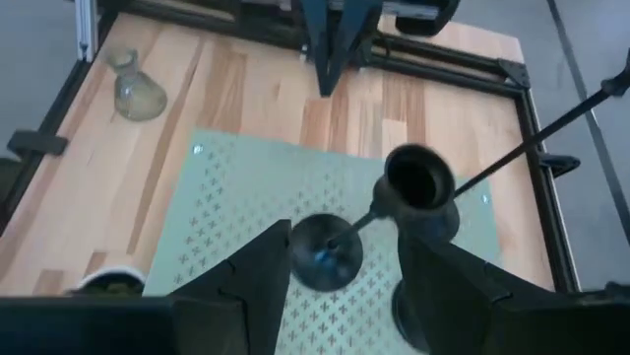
Question: what is distance of the point at (605,263) to the camera
Answer: Along the camera's viewing axis, the point at (605,263) is 5.4 ft out.

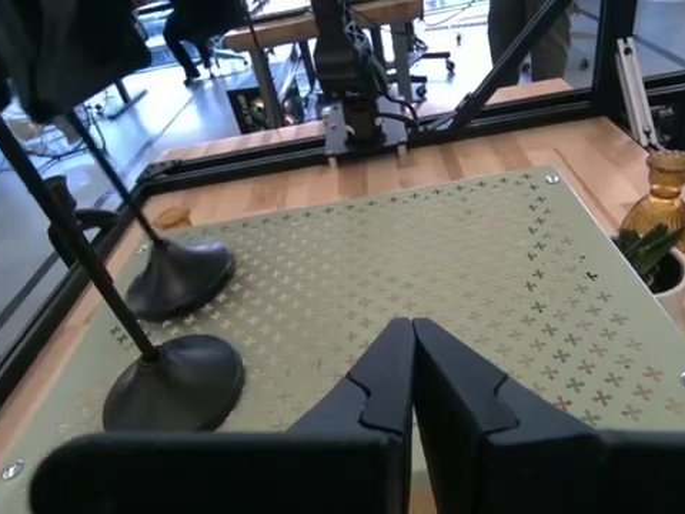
Question: what is distance of the point at (49,252) to the camera
Answer: Along the camera's viewing axis, the point at (49,252) is 8.8 ft out.

